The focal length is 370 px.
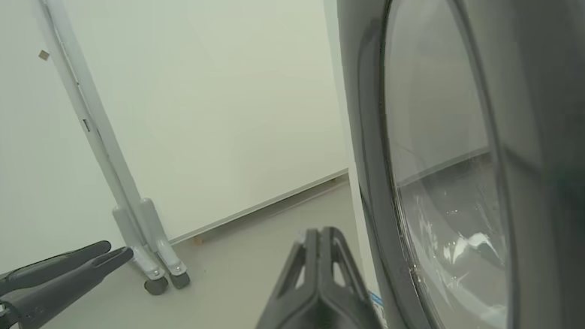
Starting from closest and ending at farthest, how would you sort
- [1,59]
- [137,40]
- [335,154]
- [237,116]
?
[1,59] → [137,40] → [237,116] → [335,154]

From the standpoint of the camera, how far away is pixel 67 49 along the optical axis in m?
0.948

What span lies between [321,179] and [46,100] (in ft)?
2.968

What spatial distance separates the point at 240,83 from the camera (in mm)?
1210

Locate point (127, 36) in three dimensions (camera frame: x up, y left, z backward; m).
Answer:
(0.340, 0.439, -1.037)

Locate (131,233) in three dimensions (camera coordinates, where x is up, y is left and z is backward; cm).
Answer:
(-21.5, 49.3, -115.7)

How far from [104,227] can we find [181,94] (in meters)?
0.459

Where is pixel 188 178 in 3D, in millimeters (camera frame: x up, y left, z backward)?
(-47, 335, -1215)

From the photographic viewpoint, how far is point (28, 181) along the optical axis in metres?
0.991

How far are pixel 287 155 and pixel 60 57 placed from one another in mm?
716

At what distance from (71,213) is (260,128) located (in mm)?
614

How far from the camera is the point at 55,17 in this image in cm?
92.0

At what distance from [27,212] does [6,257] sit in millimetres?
120

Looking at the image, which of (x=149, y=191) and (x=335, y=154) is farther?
(x=335, y=154)

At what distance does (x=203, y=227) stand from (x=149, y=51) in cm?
57.3

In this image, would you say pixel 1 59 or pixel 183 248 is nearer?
pixel 1 59

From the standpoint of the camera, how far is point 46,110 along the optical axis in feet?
3.171

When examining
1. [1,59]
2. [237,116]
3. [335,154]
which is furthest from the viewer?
[335,154]

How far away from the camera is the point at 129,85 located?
1.078 m

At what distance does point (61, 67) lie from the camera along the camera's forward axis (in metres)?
0.956

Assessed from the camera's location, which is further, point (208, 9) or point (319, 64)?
point (319, 64)

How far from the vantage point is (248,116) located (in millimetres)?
1251

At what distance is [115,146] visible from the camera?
3.572ft
